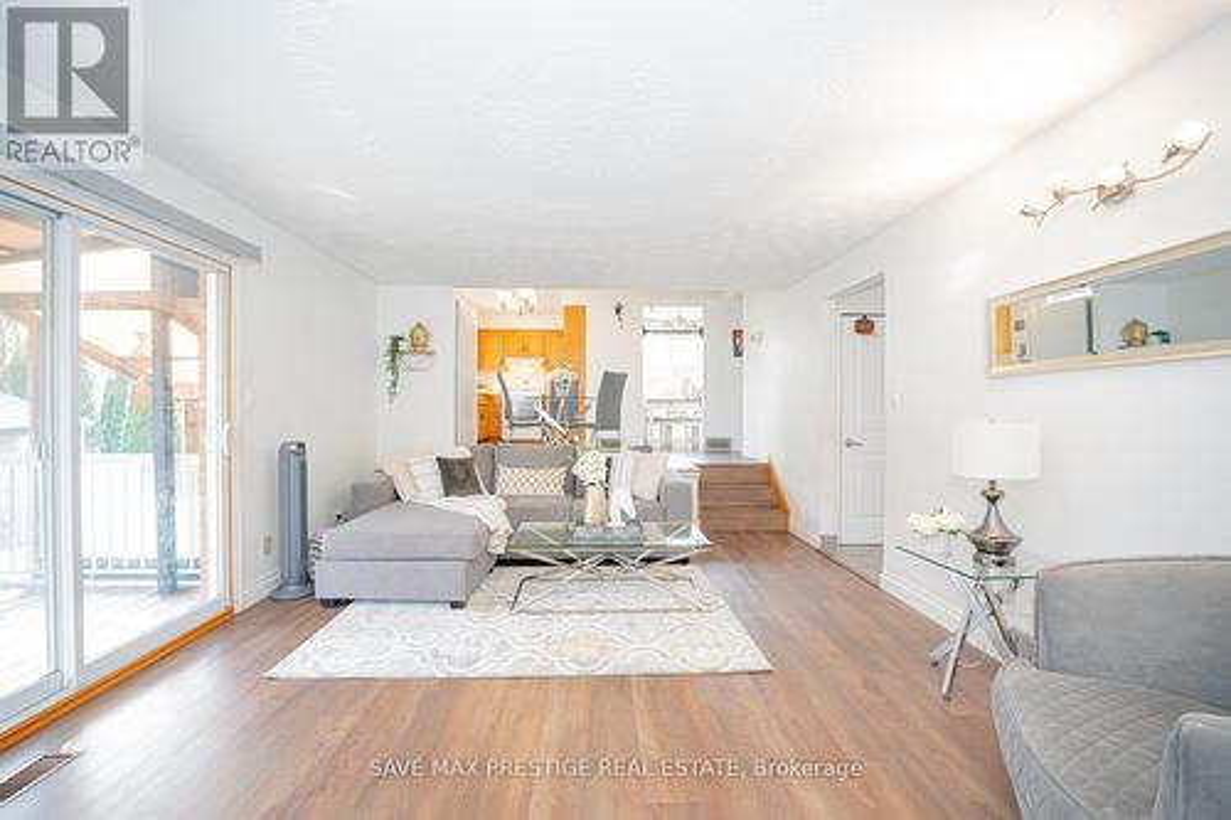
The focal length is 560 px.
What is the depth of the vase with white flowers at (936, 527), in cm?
247.0
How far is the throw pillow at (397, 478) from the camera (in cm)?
461.7
